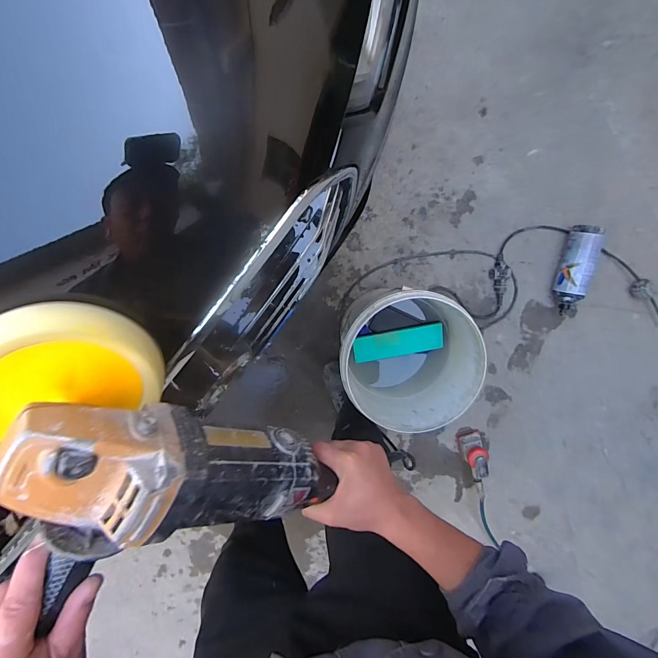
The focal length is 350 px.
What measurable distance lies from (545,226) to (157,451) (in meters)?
1.242

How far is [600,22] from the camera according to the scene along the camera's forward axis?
1.001m

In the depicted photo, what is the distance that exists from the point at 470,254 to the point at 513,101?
45.5 cm

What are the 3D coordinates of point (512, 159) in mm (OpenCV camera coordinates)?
(564, -519, 1086)

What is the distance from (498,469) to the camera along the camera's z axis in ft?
4.340

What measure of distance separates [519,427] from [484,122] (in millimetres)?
1033

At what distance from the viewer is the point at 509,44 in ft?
3.309

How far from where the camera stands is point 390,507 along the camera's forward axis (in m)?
0.396

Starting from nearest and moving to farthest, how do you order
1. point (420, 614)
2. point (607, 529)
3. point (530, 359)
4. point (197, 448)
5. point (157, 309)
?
point (197, 448)
point (420, 614)
point (157, 309)
point (530, 359)
point (607, 529)

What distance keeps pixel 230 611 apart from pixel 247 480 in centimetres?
53.5

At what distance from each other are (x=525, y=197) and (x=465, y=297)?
355 mm

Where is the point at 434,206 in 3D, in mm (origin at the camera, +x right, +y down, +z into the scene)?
(328, -379, 1100)

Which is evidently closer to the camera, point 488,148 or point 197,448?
point 197,448

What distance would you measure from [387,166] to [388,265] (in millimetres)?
295

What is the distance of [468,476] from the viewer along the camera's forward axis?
1.306 m

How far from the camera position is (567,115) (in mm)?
1044

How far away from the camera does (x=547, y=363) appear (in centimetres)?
123.7

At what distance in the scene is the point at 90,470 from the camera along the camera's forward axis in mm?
239

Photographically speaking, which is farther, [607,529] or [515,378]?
[607,529]

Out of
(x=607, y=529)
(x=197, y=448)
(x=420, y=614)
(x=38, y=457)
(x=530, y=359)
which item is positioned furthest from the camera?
(x=607, y=529)

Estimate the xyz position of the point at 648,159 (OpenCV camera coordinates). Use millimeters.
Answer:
(1024, -543, 1135)

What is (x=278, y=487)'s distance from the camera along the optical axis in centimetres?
33.0

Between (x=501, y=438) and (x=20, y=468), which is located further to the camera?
(x=501, y=438)
